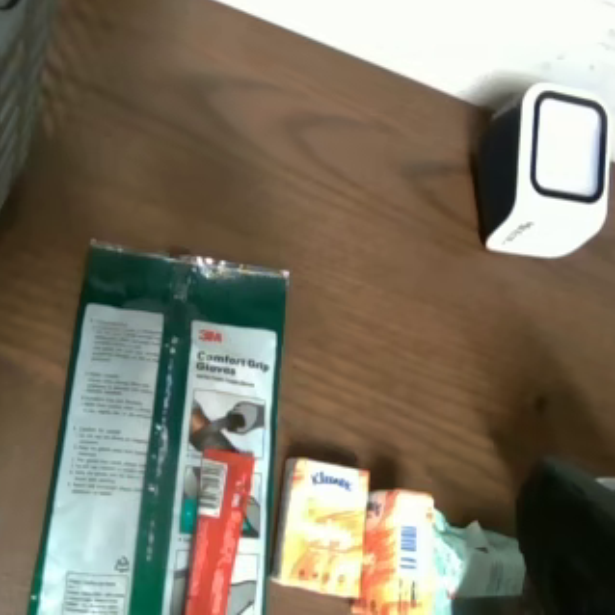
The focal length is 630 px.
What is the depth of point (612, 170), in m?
0.62
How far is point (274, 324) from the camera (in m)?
0.44
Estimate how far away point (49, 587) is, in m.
0.34
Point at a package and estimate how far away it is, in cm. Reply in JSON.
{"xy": [317, 565], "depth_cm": 37.1}
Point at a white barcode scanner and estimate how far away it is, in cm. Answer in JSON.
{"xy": [544, 145], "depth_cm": 49.0}
